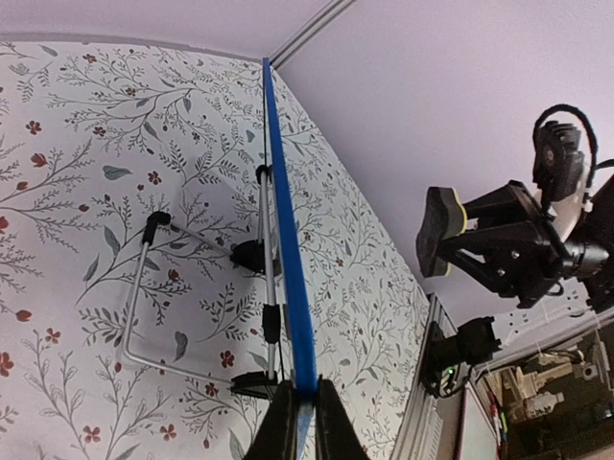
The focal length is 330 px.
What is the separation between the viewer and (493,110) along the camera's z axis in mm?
602

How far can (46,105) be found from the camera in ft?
0.81

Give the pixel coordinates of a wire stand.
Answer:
[144, 287]

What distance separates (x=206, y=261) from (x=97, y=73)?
27.0cm

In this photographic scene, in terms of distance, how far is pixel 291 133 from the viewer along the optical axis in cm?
62.1

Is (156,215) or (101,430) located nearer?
(101,430)

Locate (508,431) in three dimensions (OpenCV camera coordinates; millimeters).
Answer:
(662, 666, 771)

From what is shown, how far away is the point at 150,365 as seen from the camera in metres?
0.23

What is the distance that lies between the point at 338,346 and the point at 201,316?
205 millimetres

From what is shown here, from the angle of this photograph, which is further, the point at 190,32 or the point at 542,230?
the point at 190,32

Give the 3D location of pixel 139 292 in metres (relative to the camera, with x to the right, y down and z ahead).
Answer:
(-0.141, 0.057, 0.252)

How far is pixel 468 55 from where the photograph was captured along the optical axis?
589mm

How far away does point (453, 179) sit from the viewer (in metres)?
0.69

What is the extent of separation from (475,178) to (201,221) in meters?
0.60

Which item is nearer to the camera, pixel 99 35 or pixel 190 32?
pixel 99 35

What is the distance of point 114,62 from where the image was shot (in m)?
0.34

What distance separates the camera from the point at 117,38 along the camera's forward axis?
37.1 centimetres

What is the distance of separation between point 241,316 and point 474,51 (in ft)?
2.28
